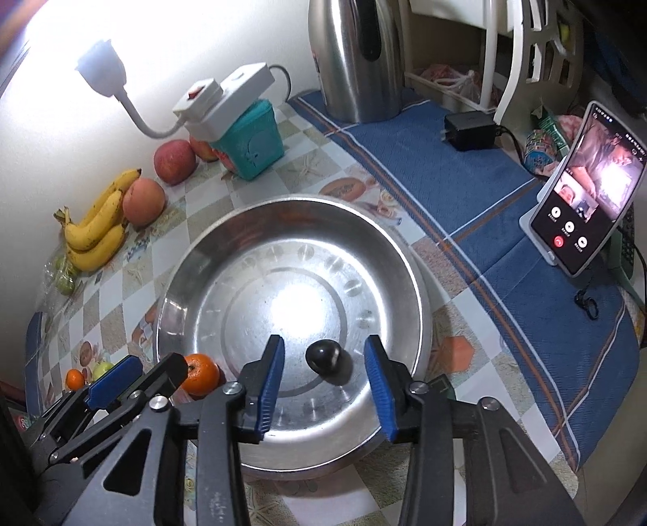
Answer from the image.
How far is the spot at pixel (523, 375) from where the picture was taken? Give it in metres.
0.144

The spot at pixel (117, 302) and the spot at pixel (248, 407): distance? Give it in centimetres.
32.2

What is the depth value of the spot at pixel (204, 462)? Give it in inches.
1.8

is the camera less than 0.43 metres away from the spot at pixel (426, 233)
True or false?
True

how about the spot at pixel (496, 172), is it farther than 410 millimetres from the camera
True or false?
False

